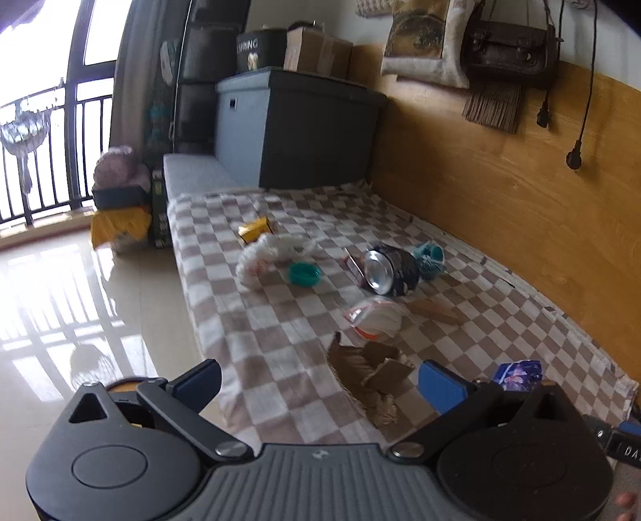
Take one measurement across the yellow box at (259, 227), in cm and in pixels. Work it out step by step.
Real size ~ 6.0 cm
Edge pixels: (239, 237), (271, 223)
Size in the image = sqrt((271 - 239)**2 + (237 - 223)**2) = 35 px
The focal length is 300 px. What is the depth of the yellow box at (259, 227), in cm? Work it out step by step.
Depth = focal length * real size / size in the image = 300 * 6.0 / 35 = 51.4 cm
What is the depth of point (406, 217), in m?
0.790
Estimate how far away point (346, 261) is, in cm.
52.6
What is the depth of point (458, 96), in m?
0.559
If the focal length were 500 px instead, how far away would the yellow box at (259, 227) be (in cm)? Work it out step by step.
Depth = focal length * real size / size in the image = 500 * 6.0 / 35 = 85.7 cm
